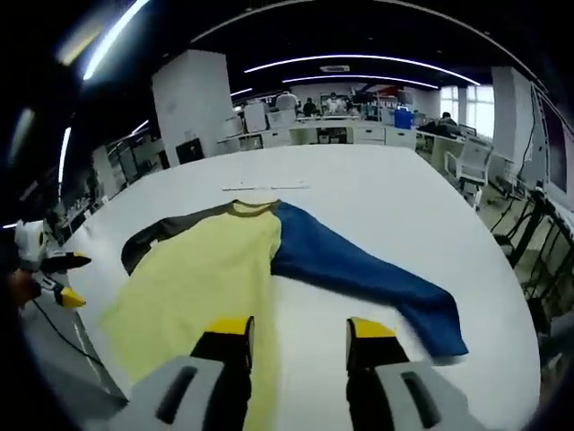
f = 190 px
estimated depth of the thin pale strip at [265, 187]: 55 centimeters
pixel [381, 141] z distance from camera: 189 centimeters
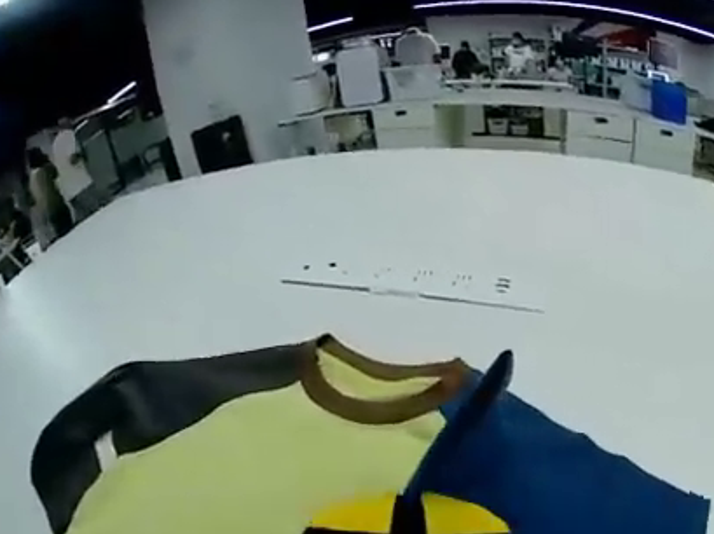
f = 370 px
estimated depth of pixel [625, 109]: 171 centimeters
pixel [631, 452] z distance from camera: 17 centimeters
